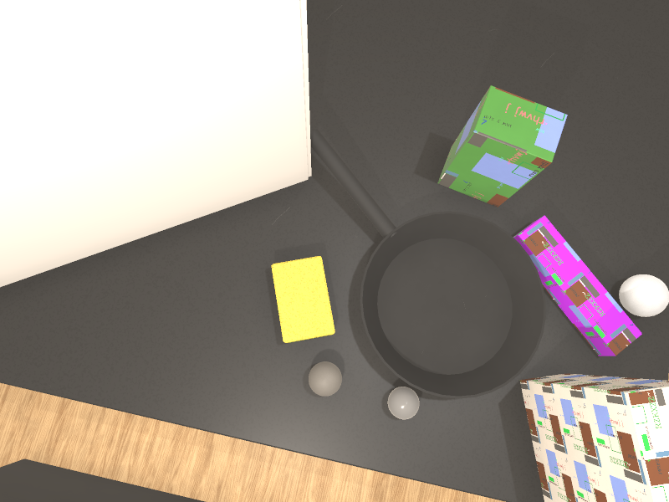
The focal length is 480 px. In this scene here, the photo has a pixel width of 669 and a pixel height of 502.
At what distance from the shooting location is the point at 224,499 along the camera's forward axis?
1284 millimetres

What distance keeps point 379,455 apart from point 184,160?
430 millimetres

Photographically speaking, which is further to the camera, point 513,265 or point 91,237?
point 513,265

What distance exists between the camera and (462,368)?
2.075 feet

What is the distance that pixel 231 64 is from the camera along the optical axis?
0.380 meters

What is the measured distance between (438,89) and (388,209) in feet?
0.685

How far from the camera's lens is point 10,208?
46.1 centimetres

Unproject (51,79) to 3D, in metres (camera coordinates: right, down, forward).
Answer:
(-0.193, -0.116, 0.324)

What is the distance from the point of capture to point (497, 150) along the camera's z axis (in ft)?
1.798

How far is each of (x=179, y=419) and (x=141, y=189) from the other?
29.6cm

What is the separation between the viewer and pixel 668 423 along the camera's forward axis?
1.349 feet

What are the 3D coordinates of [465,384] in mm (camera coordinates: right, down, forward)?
(167, 170, 607)

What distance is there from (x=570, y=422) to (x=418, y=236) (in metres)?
0.287

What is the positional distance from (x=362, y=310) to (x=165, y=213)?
281 millimetres

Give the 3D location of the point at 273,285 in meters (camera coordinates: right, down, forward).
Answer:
(-0.083, 0.047, 0.651)

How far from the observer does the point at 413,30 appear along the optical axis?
74.5 centimetres

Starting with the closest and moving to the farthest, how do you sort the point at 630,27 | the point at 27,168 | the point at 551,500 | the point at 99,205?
the point at 27,168
the point at 99,205
the point at 551,500
the point at 630,27

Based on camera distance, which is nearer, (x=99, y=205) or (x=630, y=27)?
(x=99, y=205)

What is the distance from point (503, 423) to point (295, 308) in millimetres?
311

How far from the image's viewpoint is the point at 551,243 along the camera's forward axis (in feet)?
2.089

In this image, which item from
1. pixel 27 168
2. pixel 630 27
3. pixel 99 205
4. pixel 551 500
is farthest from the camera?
pixel 630 27

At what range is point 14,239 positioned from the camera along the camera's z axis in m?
0.524
